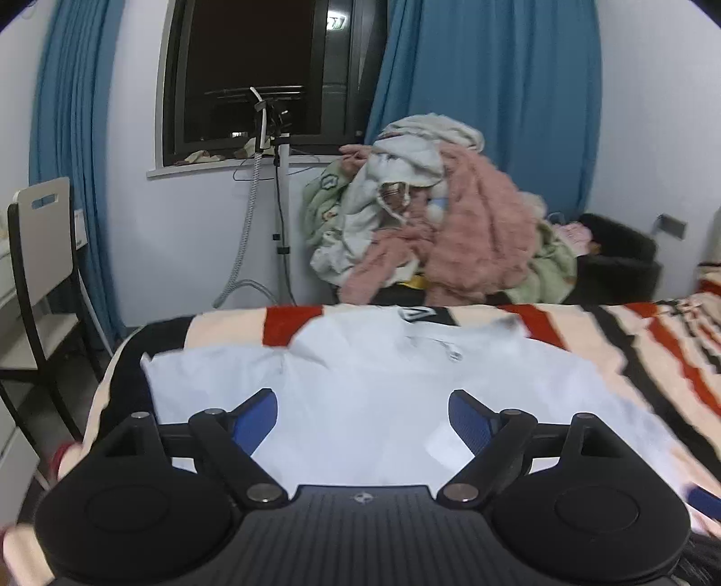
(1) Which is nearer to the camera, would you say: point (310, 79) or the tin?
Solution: The camera can't see the tin from here.
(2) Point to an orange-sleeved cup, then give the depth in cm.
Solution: No orange-sleeved cup in view, so I can't say.
(3) Give a pixel on the garment steamer stand, and its distance along the optical axis in cm.
Solution: (280, 189), 115 cm
